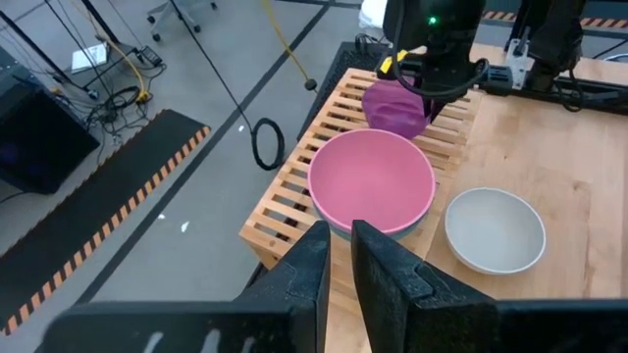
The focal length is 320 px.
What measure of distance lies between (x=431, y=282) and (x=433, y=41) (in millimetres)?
390

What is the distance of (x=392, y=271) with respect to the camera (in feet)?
0.225

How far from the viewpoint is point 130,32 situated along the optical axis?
9.277 ft

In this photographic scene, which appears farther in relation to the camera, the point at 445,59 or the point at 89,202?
the point at 89,202

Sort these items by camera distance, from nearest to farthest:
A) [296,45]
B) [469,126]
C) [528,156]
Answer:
[469,126] < [528,156] < [296,45]

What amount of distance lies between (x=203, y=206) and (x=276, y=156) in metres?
0.495

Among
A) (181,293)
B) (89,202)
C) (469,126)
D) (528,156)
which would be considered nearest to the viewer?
(469,126)

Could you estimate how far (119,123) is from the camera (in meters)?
2.303

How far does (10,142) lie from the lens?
1.767m

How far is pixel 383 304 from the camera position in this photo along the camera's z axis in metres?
0.075

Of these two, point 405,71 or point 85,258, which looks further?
point 85,258

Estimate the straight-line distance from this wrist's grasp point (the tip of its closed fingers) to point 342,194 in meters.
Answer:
0.301

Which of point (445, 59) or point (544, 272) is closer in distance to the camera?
point (445, 59)

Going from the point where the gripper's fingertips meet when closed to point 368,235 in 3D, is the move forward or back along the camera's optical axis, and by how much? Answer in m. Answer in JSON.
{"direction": "back", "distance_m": 0.020}

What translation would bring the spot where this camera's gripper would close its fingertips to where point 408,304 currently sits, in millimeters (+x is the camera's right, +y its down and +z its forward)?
(7, 4, -50)

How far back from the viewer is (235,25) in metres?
2.828

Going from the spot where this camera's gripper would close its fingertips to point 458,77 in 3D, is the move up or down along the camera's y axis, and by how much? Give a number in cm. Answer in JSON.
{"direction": "up", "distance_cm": 14.4}

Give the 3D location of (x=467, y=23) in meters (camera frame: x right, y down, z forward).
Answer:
(0.177, -0.184, 0.369)

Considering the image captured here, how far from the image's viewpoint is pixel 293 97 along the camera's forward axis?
7.130ft

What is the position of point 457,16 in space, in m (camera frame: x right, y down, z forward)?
(0.160, -0.186, 0.357)

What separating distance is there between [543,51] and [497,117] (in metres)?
0.152

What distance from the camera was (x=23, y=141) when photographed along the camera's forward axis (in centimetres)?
181.9

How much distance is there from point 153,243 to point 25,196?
3.632 feet

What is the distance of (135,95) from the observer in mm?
2376

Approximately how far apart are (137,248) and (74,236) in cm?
44.4

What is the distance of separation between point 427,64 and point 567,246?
417mm

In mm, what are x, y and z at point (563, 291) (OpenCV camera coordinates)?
(397, 180, 505)
